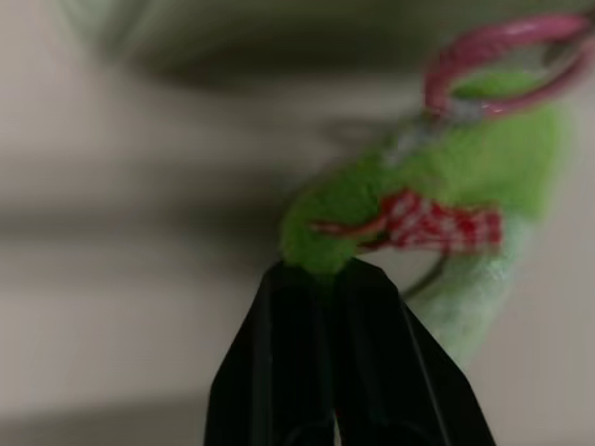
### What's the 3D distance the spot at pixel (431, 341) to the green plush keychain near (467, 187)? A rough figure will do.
3 cm.

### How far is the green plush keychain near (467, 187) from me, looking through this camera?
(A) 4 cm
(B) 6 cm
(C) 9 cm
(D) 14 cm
(C) 9 cm

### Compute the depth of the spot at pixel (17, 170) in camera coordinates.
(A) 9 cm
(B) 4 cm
(A) 9 cm

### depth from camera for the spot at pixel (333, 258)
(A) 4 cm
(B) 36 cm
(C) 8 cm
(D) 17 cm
(C) 8 cm

